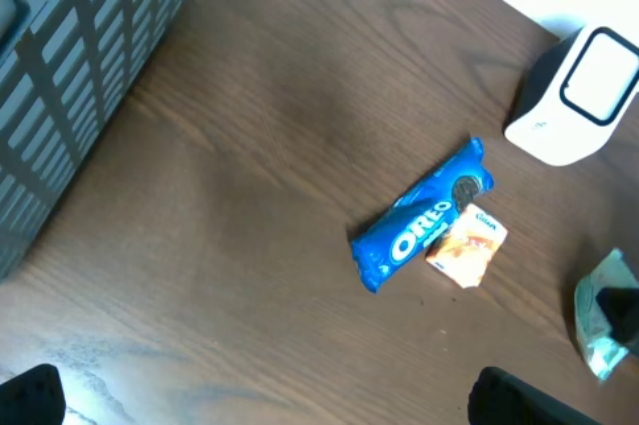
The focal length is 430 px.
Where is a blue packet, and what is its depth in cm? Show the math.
Location: (421, 217)
Endpoints: (405, 193), (441, 234)
Size in pixels = sqrt((441 - 405)^2 + (234 - 193)^2) = 55 px
Physical size ≈ 5.5 cm
Depth = focal length * physical size / size in pixels = 430 * 5.5 / 55 = 43.0 cm
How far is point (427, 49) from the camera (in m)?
0.48
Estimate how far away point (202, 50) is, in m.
0.42
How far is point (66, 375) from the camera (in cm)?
35.4
